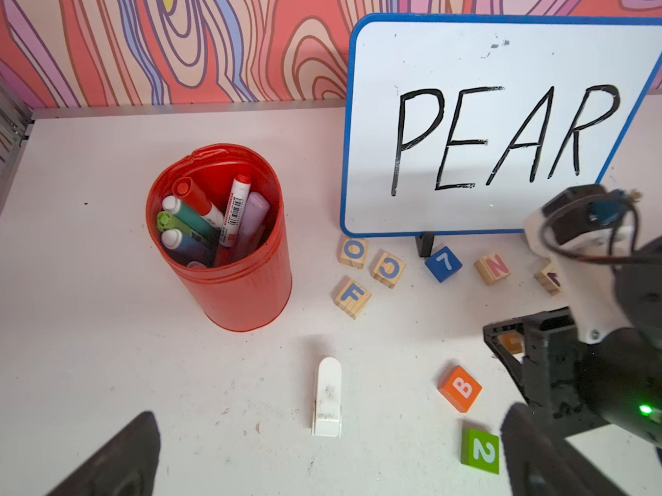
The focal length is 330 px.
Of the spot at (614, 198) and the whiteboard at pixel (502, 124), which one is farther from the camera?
The whiteboard at pixel (502, 124) is more distant.
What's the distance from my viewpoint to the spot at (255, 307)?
Depth: 29.9 cm.
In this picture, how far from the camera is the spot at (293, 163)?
Around 46.1 cm.
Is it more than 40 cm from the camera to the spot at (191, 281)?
No.
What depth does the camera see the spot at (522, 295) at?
40.3 cm from the camera.
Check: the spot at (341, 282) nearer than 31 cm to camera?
No.
